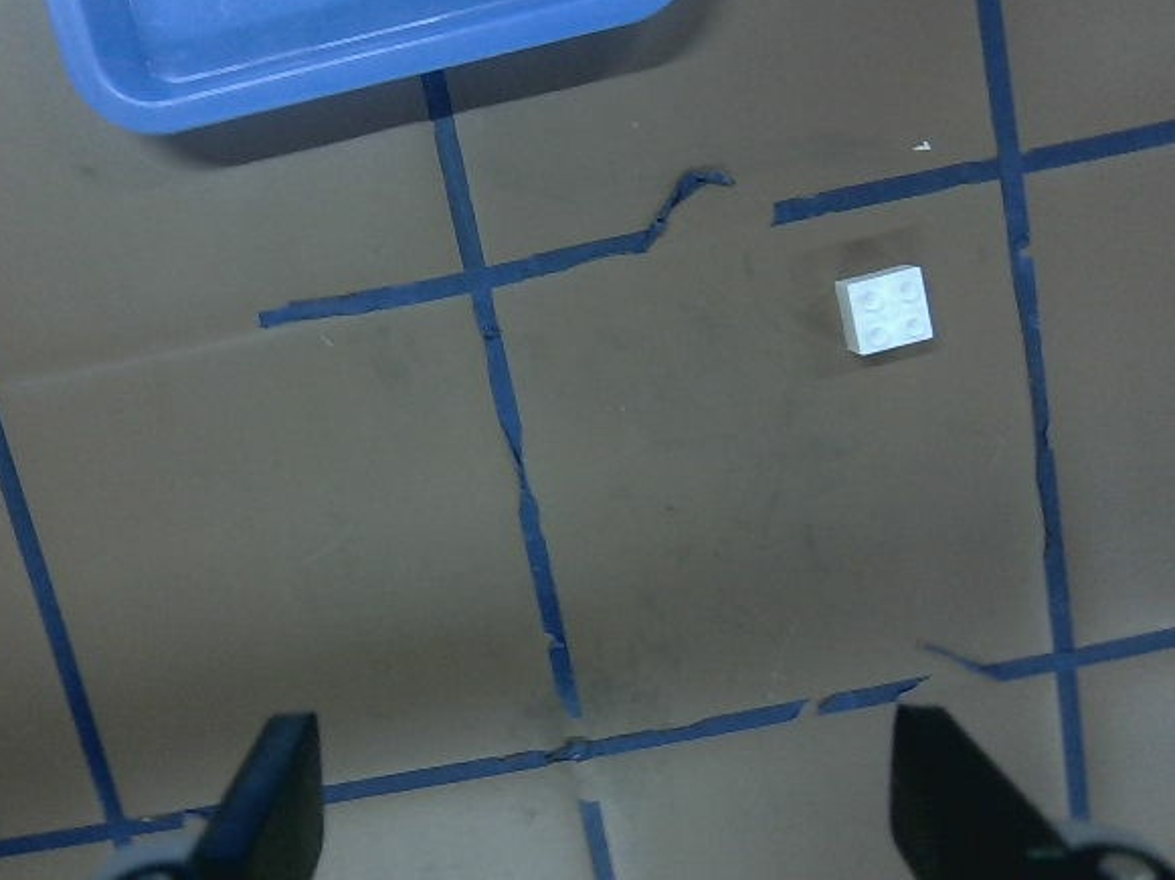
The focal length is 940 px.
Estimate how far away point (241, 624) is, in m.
0.457
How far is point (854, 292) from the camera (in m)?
0.405
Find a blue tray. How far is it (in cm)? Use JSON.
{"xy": [193, 15], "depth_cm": 40.8}
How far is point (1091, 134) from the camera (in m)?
0.409
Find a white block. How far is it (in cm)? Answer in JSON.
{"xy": [884, 304], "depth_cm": 40.5}
